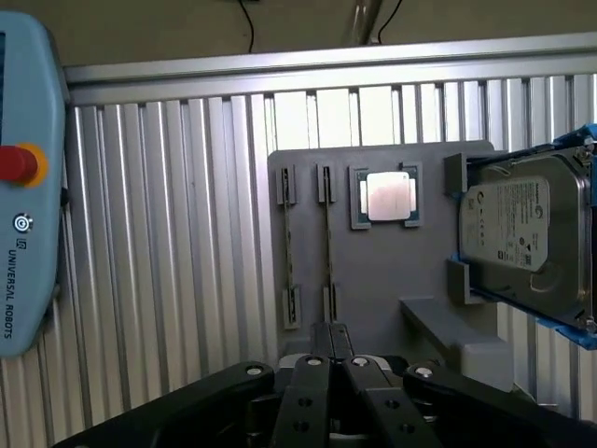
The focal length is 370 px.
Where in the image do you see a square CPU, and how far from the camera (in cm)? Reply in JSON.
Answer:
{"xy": [388, 199], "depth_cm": 32.4}

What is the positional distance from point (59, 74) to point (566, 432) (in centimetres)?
38.6

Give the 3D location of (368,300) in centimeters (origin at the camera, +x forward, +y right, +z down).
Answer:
(34.2, 6.6, 6.7)

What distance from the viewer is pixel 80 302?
35.5 cm

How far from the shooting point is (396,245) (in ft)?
1.113

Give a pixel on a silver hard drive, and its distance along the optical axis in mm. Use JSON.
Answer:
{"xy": [527, 239], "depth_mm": 236}

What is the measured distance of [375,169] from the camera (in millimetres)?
336

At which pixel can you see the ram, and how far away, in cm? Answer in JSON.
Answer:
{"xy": [326, 233], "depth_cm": 34.0}

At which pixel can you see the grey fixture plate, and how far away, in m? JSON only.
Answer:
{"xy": [372, 281], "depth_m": 0.341}

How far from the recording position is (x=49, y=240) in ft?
1.025

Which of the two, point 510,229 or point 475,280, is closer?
point 510,229

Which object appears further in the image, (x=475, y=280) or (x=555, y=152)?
(x=475, y=280)

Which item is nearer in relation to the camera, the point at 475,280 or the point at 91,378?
the point at 475,280

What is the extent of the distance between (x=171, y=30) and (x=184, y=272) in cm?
108.0

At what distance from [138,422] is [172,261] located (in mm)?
286

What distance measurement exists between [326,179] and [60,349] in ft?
1.008

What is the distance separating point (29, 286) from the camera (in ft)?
1.032

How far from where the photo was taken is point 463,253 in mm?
327

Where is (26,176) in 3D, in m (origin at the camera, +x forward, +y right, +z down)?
(0.297, -0.222, -0.042)

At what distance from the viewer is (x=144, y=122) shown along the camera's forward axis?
0.349 meters

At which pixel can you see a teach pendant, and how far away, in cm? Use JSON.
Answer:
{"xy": [23, 188], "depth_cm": 30.5}

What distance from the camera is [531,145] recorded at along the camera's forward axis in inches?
13.42
